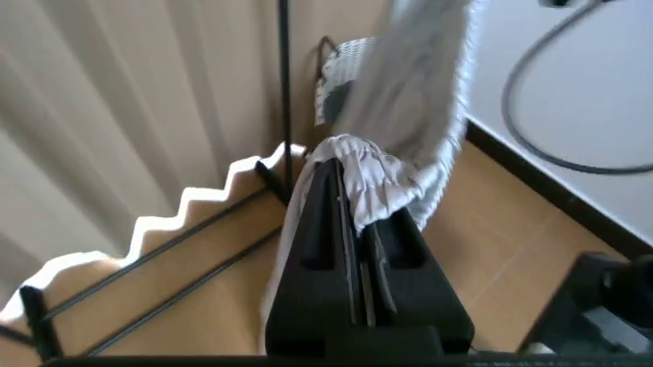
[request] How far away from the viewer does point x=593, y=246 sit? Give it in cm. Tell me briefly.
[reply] It's about 114.9 cm away.
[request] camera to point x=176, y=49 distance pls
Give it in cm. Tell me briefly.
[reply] 71.2 cm, roughly.
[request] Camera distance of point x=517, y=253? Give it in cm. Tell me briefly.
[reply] That's 110.9 cm.
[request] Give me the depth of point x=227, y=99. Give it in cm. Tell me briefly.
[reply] It's roughly 93.6 cm from the lens.
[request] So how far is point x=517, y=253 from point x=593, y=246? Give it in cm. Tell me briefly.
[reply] Best guess: 29.5 cm.
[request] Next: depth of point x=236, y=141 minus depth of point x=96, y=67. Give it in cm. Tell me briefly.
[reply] Point x=236, y=141 is farther by 41.9 cm.
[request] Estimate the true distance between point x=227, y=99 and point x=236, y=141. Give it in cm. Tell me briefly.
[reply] They're about 17.2 cm apart.
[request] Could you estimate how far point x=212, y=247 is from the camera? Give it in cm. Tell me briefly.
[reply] Looks like 104.6 cm.
